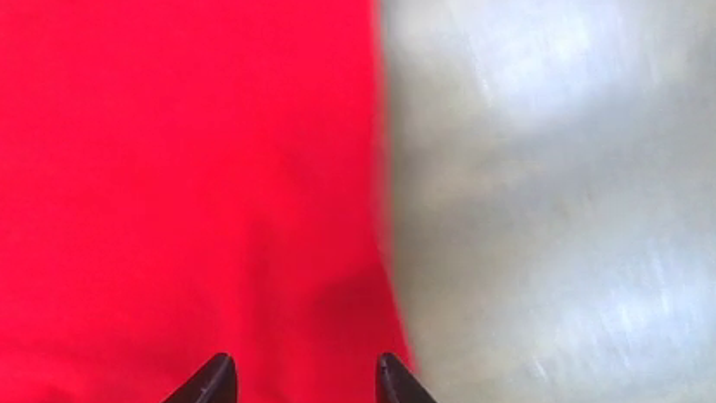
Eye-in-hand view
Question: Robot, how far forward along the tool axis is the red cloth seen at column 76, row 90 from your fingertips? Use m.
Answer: Something like 0.077 m.

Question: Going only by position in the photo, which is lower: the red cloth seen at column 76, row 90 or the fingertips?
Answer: In the photo, the fingertips appear lower than the red cloth seen at column 76, row 90.

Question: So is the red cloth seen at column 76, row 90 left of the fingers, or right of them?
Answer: Easy: left.

